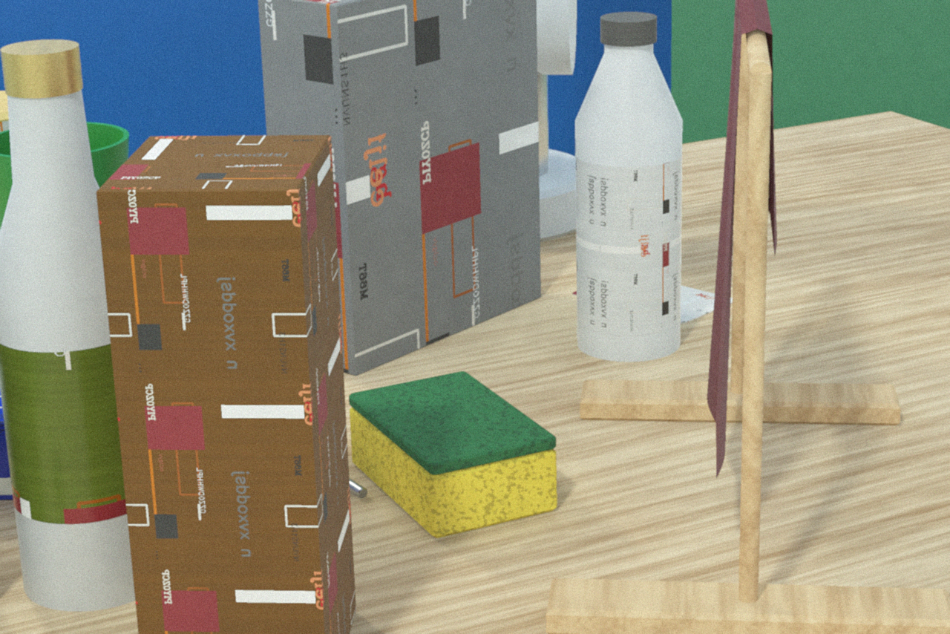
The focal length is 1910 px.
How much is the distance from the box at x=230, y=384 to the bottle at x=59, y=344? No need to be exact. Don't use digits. Eleven centimetres.
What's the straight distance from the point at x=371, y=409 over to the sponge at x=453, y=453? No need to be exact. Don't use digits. Seven centimetres.
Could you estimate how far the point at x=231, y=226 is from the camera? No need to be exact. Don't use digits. Sixty-five centimetres.
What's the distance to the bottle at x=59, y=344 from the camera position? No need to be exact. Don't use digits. Seventy-five centimetres.
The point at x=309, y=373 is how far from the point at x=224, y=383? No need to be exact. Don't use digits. Three centimetres.
